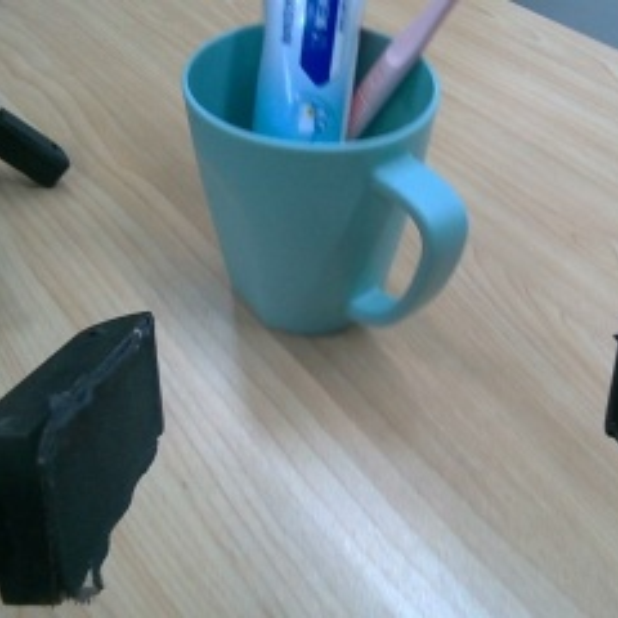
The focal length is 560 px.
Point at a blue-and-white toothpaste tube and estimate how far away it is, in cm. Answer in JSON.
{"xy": [312, 27], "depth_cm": 17.9}
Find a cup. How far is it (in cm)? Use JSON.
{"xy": [312, 202], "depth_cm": 17.7}
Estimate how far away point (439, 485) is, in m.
0.204
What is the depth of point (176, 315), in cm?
24.8
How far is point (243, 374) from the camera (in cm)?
23.0
